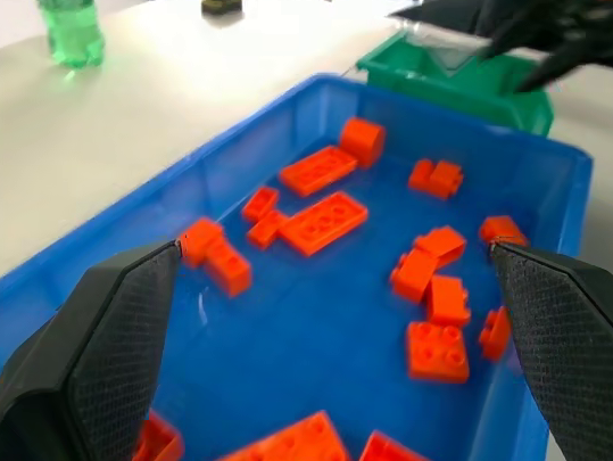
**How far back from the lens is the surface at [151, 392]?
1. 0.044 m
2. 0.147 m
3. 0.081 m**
3.

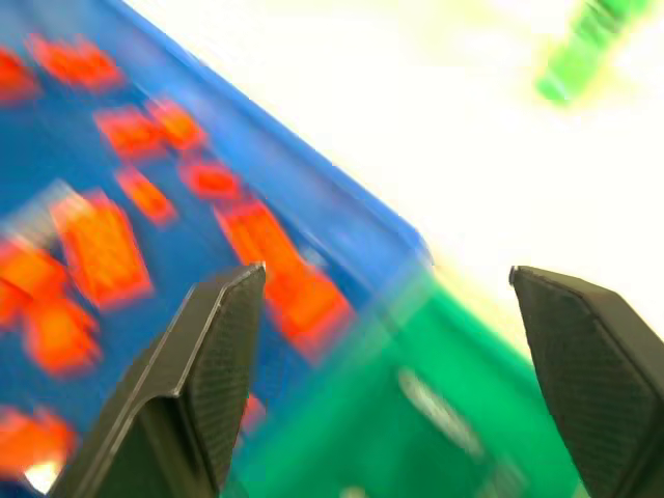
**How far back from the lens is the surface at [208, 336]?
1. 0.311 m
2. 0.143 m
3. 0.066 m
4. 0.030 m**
3.

